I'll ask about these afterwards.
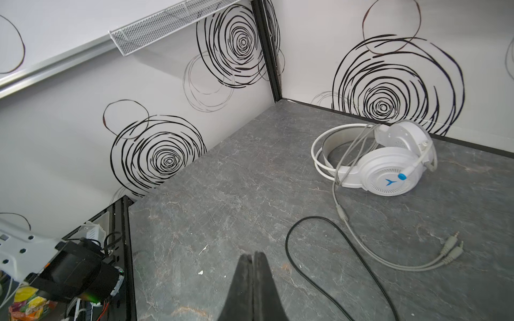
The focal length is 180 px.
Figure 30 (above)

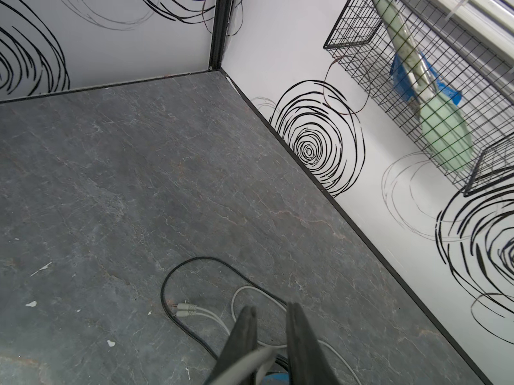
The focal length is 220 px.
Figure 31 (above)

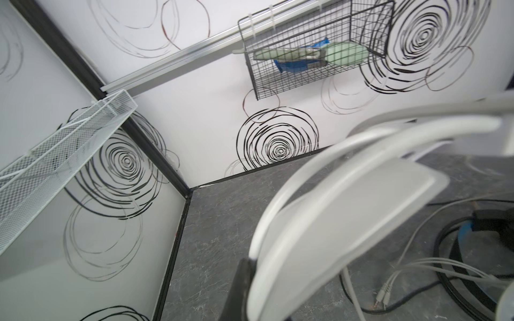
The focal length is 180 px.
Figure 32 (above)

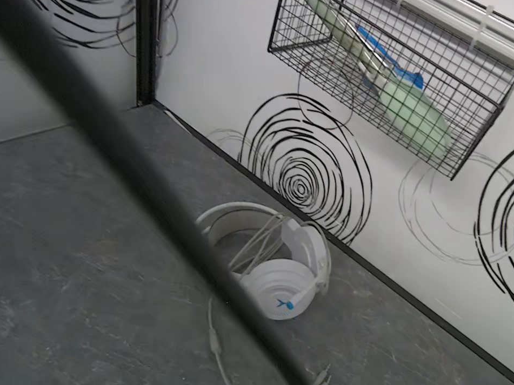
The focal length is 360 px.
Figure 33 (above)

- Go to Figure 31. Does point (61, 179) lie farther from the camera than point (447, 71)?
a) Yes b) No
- a
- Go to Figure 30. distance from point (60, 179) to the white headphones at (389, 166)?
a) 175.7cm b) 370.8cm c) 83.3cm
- c
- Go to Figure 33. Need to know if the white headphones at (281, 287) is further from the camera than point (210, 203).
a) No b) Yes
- a
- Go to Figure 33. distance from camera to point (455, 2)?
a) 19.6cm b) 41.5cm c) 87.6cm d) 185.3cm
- b
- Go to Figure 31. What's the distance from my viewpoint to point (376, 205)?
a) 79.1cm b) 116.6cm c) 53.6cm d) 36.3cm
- c
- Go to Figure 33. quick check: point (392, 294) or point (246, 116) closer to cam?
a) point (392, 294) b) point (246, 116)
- a
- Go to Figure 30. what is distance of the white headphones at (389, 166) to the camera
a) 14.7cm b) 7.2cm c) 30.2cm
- c
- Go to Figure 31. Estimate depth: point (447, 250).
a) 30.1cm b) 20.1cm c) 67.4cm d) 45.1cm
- d
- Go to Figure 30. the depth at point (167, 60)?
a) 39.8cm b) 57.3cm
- b
